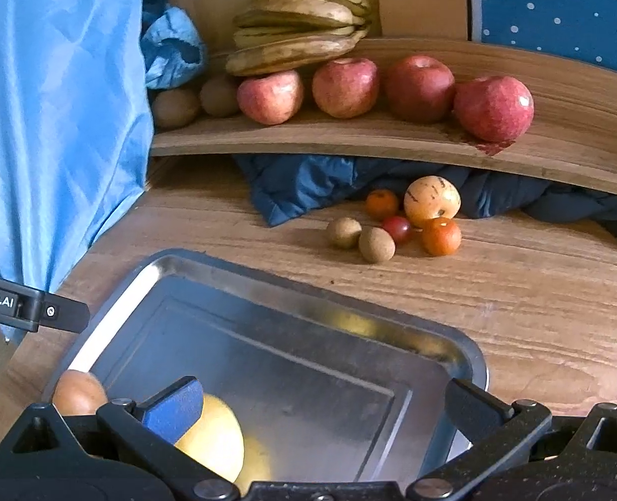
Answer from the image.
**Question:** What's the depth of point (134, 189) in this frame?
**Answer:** 16.7 in

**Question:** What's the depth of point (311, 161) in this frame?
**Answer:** 13.2 in

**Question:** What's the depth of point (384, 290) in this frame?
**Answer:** 11.0 in

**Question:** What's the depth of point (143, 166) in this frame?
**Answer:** 16.0 in

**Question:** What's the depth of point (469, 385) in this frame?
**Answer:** 4.3 in

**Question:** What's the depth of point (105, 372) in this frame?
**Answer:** 10.4 in

